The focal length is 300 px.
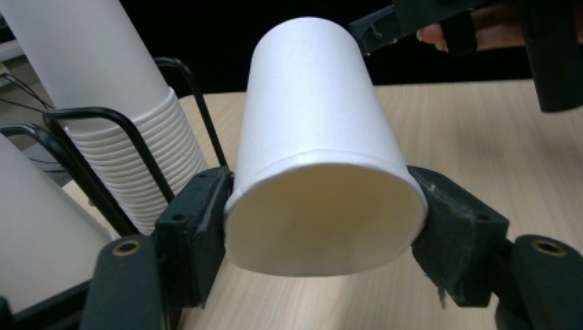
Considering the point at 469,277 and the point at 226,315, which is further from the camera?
the point at 226,315

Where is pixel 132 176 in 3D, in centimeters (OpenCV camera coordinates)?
(-10.5, 0.7, 19.7)

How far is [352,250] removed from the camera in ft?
0.281

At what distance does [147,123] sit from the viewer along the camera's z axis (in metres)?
0.186

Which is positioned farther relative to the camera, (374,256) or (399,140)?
(399,140)

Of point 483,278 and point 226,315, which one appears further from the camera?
point 226,315

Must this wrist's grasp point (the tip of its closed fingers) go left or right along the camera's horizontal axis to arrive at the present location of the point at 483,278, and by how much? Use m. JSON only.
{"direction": "right", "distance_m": 0.033}

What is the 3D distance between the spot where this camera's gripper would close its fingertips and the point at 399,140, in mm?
216

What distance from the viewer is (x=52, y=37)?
15.3cm

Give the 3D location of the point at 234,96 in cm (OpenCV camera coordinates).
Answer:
(-8.9, -10.7, 46.5)

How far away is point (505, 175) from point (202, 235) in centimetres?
25.8

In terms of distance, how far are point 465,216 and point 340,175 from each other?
1.12 inches

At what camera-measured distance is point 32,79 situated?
1191 millimetres

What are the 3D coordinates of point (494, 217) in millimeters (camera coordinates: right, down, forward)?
(43, 11, 63)

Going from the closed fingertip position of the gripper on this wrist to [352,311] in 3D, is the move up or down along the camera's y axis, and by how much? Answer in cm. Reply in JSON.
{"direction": "down", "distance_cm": 7.9}

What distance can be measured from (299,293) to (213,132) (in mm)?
138

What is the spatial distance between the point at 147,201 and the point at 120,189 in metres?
0.020

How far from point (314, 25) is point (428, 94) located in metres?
0.306

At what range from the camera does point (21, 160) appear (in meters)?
0.136

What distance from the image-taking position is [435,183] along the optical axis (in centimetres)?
7.7

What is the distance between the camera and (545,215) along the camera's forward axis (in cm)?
20.3

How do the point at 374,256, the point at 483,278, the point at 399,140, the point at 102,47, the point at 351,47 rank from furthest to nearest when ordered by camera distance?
the point at 399,140 → the point at 102,47 → the point at 351,47 → the point at 374,256 → the point at 483,278

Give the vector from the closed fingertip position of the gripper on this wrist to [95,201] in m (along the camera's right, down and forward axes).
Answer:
(-0.112, 0.011, 0.040)

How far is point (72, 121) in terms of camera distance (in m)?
0.177

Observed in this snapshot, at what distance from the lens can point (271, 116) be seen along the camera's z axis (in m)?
0.079

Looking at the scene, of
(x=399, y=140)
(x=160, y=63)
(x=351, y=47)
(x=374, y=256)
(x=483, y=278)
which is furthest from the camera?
(x=399, y=140)

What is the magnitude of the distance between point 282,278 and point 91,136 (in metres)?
0.149
